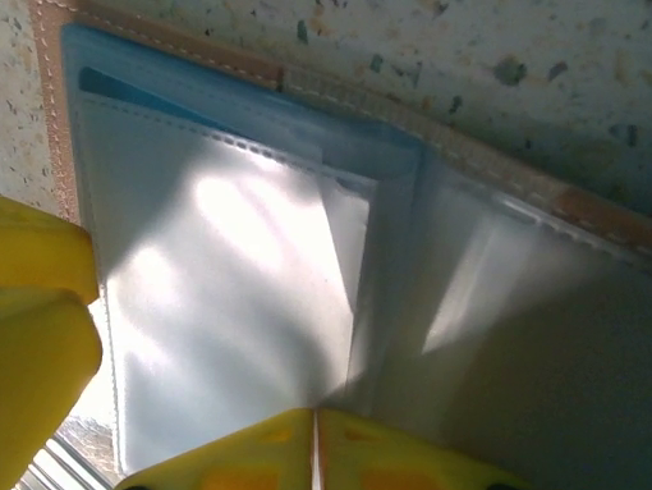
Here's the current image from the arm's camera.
In terms of distance to the camera, between the spot at pixel (610,440) and the spot at pixel (168,35) the larger belongs to the spot at pixel (168,35).
A straight line from the spot at pixel (157,431) to the spot at pixel (229,276) would be 67 mm long.
Looking through the camera, the spot at pixel (82,26) is about 91 mm away.
Between the spot at pixel (157,431) and the spot at pixel (73,64), the one more in the foreground is the spot at pixel (73,64).
The camera is separated from the spot at pixel (229,276) by 93 mm.
